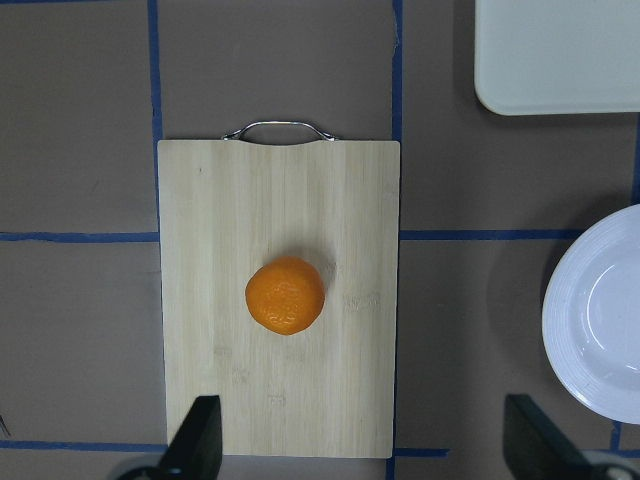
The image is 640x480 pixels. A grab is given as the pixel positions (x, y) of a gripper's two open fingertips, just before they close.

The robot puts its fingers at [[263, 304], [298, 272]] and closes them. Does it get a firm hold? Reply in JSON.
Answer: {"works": false, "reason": "too_narrow"}

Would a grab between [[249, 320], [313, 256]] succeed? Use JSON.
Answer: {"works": true}

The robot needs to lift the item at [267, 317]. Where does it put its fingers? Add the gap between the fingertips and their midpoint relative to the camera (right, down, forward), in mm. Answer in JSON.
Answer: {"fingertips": [[244, 270], [328, 316]], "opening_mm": 90, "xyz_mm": [-34, 48, 434]}

